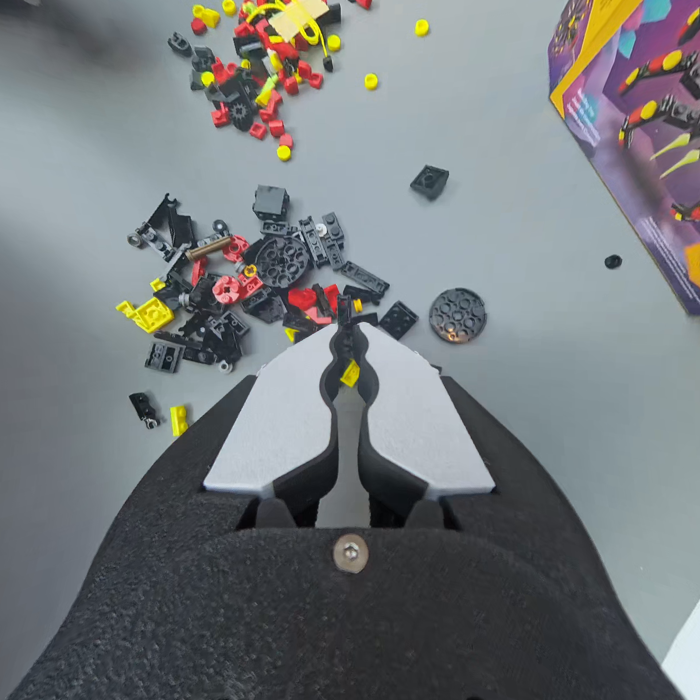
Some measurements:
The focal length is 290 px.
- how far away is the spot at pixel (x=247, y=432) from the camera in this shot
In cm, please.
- 7.5 centimetres
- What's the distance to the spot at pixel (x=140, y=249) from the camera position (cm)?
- 17.8 centimetres
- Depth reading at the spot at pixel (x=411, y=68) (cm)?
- 18.4 centimetres
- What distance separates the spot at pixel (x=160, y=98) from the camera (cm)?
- 18.5 centimetres
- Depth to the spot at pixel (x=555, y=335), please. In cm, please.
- 17.0 centimetres
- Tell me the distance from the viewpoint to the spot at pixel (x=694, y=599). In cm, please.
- 15.7 centimetres
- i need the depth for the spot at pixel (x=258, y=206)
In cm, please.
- 17.0 centimetres
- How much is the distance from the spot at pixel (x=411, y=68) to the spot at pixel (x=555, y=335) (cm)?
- 18.7 centimetres
